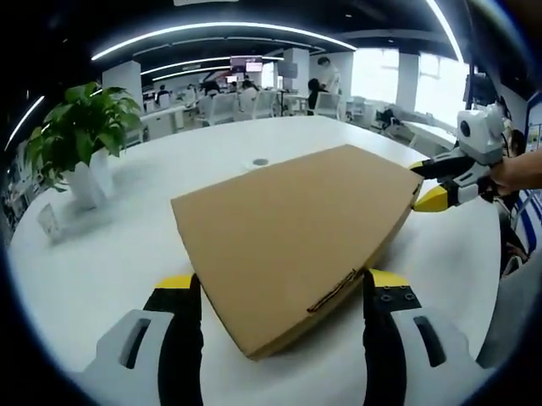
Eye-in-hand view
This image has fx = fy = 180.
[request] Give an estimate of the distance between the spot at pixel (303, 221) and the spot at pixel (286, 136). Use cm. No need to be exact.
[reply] In the real scene, the spot at pixel (303, 221) and the spot at pixel (286, 136) are separated by 56 centimetres, point to point.
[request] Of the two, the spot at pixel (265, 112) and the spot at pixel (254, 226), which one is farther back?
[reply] Checking the spot at pixel (265, 112) against the spot at pixel (254, 226), the farther from the camera turns out to be the spot at pixel (265, 112).
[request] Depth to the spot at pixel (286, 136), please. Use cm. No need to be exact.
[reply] From the viewpoint of this photo, the spot at pixel (286, 136) is 63 centimetres away.
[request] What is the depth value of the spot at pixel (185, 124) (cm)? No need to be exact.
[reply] The camera is separated from the spot at pixel (185, 124) by 363 centimetres.
